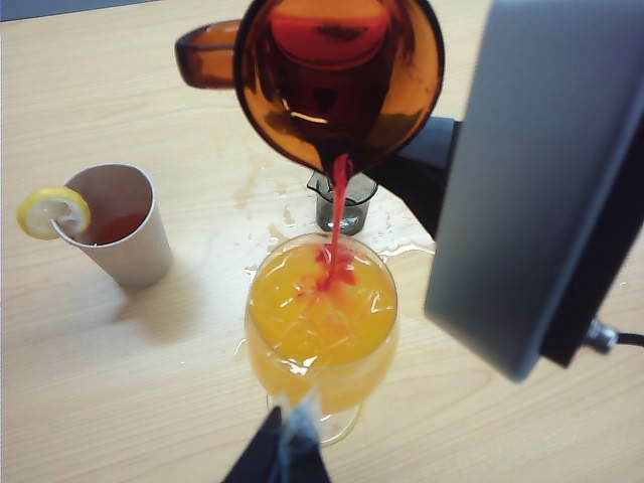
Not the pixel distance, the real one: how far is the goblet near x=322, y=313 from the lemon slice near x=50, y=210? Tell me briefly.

That's roughly 242 mm.

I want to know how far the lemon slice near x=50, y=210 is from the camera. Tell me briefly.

About 328 mm.

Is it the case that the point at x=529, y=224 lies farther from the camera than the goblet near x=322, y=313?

no

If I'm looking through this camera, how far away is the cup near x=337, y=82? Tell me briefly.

About 150 mm.

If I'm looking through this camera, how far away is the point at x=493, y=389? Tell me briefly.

The camera is 377 mm from the point at x=493, y=389.

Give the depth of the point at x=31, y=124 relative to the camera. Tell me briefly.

It's 497 mm away.

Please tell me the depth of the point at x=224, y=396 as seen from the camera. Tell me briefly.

The point at x=224, y=396 sits about 364 mm away.

